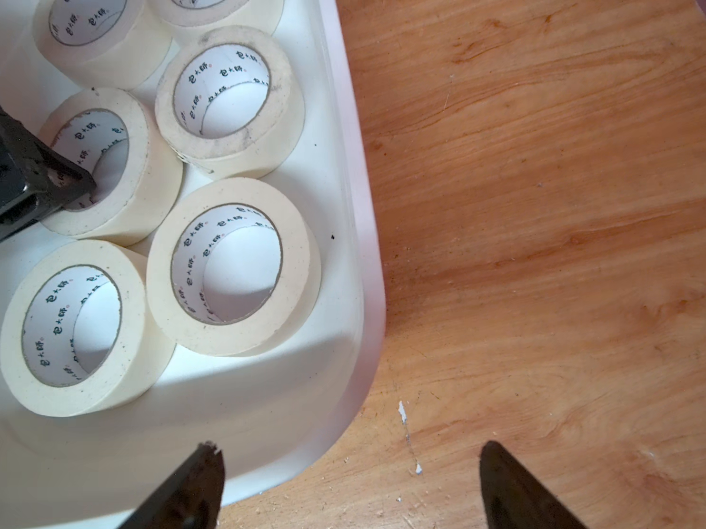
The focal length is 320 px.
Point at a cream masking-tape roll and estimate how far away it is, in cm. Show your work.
Location: (86, 349)
Edge pixels: (52, 253), (105, 408)
Size in the image = √((105 − 52)² + (408 − 253)²) = 164 px
Actual size ≈ 10.1 cm
Depth = focal length × actual size / size in the image = 320 × 10.1 / 164 = 19.7 cm
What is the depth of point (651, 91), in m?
0.241
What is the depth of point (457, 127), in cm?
24.7
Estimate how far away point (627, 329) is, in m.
0.211
